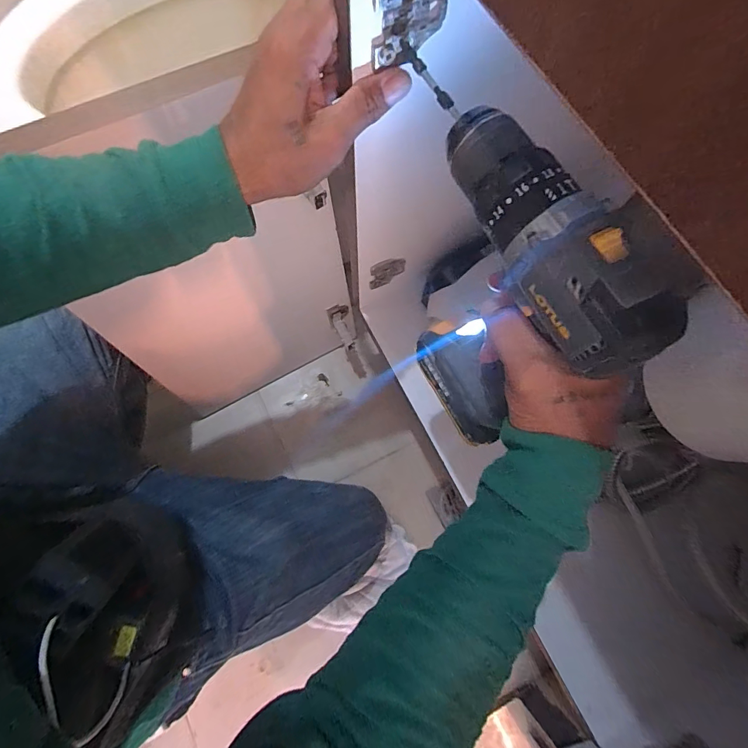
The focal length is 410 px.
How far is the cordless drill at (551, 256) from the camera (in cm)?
27.7
